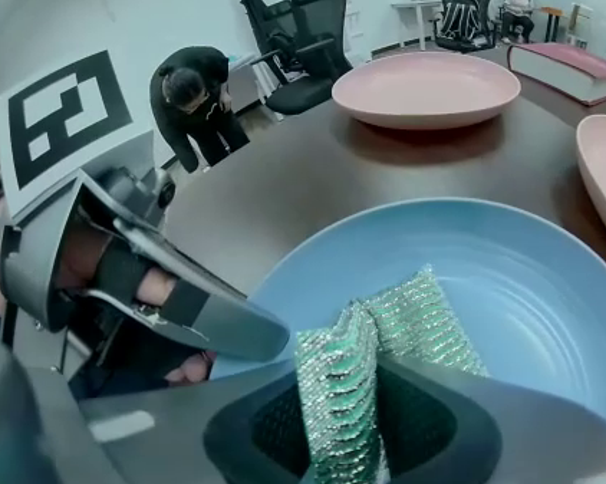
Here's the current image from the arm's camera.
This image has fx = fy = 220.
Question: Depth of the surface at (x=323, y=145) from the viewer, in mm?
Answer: 260 millimetres

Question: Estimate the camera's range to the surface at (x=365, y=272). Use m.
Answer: 0.133 metres

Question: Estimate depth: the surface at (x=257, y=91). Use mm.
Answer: 2622 millimetres

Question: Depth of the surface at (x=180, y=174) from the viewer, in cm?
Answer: 255.4 centimetres

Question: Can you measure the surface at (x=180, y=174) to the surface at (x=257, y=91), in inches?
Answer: 56.5 inches

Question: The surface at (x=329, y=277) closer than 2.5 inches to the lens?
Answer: No

